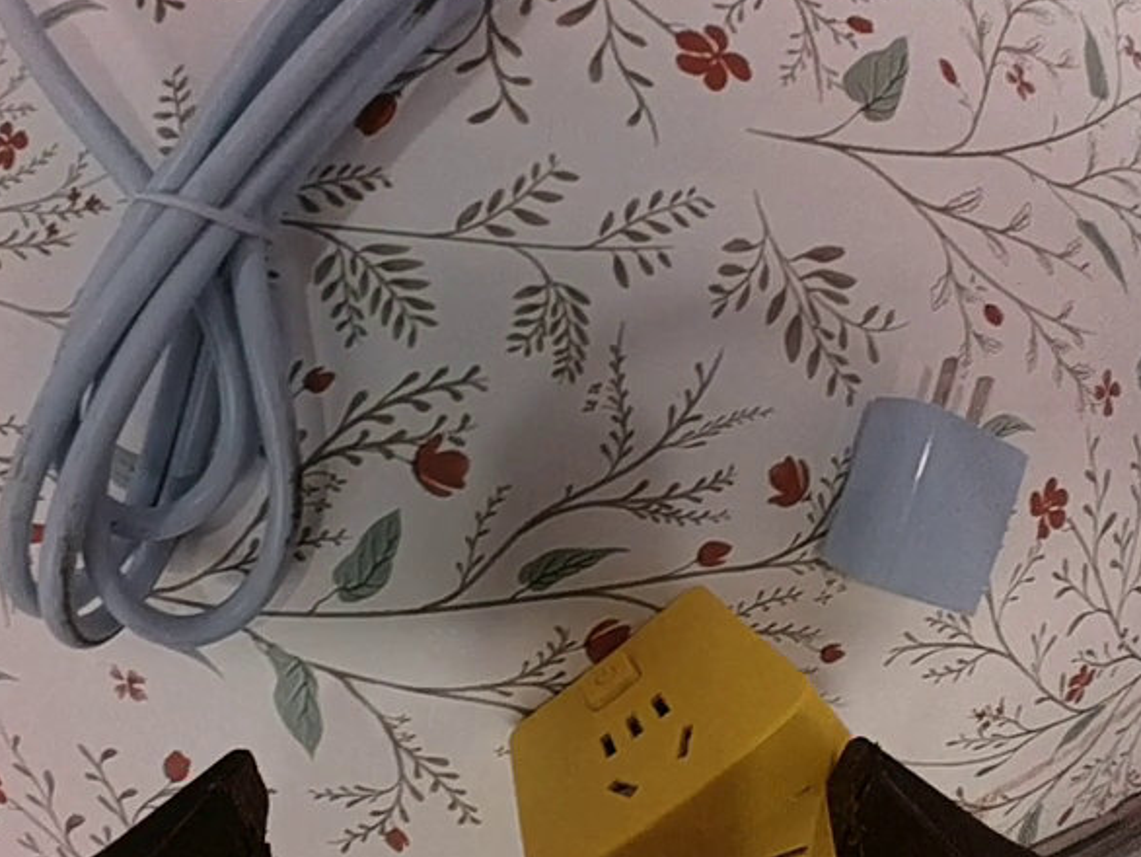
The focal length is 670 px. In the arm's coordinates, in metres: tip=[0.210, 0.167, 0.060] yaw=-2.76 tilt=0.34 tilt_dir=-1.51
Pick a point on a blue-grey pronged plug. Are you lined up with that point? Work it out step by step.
Blue-grey pronged plug: pixel (927, 503)
Spot straight below the gripper: (518, 653)
Offset right in the image: about 0.088 m
Offset up in the image: about 0.035 m
Image right, in the arm's axes = (cos(yaw), sin(yaw)) = (cos(-2.76), sin(-2.76)) = (-0.928, -0.372)
Image up, in the arm's axes = (-sin(yaw), cos(yaw)) = (0.372, -0.928)
Move = offset right * image right + offset up * image up = 0.088 * (-0.928, -0.372) + 0.035 * (0.372, -0.928) = (-0.069, -0.065) m
Target = tip + move = (0.210, 0.167) + (-0.069, -0.065) = (0.141, 0.102) m
Distance to move = sqrt((-0.069)^2 + (-0.065)^2) = 0.095 m
Lined up (within 0.02 m)? 0.095 >= 0.02, so no
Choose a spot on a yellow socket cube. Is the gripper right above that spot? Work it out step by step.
Yellow socket cube: pixel (684, 785)
Spot straight below the gripper: (518, 653)
Offset right in the image: about 0.022 m
Offset up in the image: about -0.001 m
Image right, in the arm's axes = (cos(yaw), sin(yaw)) = (cos(-2.76), sin(-2.76)) = (-0.928, -0.372)
Image up, in the arm's axes = (-sin(yaw), cos(yaw)) = (0.372, -0.928)
Move = offset right * image right + offset up * image up = 0.022 * (-0.928, -0.372) + (-0.001) * (0.372, -0.928) = (-0.021, -0.007) m
Target = tip + move = (0.210, 0.167) + (-0.021, -0.007) = (0.189, 0.160) m
Distance to move = sqrt((-0.021)^2 + (-0.007)^2) = 0.022 m
Lined up (within 0.02 m)? 0.022 >= 0.02, so no
